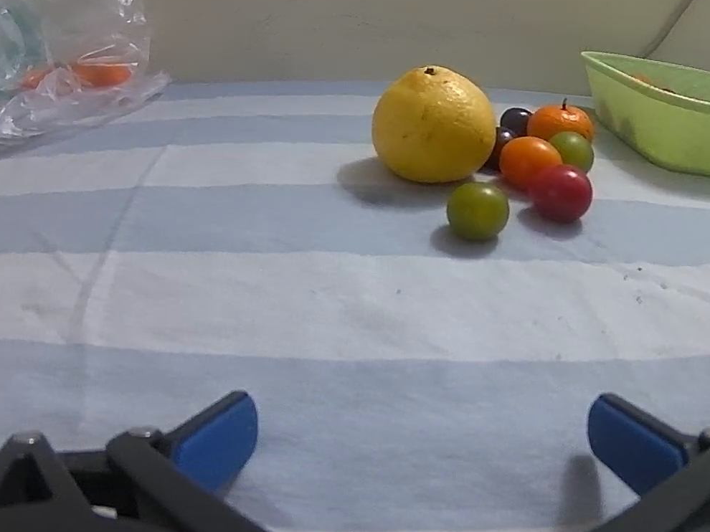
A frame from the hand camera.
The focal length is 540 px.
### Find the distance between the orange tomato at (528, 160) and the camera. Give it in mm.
267 millimetres.

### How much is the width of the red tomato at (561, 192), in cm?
3.1 centimetres.

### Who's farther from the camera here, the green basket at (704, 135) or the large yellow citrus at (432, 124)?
The green basket.

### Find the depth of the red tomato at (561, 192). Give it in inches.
9.7 inches.

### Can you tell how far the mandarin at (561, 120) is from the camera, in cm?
30.4 centimetres.

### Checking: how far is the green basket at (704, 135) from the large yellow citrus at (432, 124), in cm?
18.4 centimetres.

